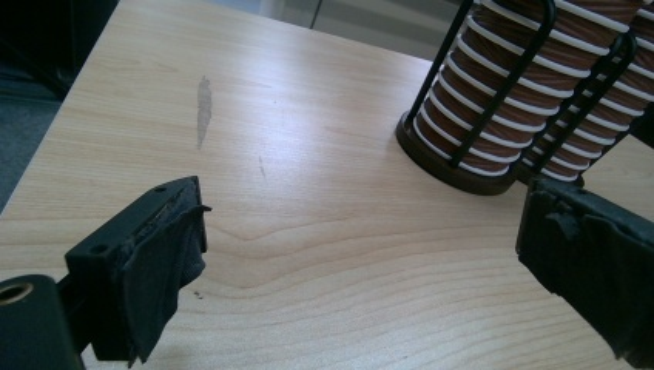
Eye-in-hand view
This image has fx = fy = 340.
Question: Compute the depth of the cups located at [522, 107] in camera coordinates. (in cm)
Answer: about 21.7 cm

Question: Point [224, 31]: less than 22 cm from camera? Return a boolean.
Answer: false

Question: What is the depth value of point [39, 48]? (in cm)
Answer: about 106.6 cm

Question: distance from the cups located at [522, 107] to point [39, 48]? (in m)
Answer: about 1.405 m

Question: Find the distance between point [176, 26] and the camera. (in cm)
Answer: about 31.8 cm

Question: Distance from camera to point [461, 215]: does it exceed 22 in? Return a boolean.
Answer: false

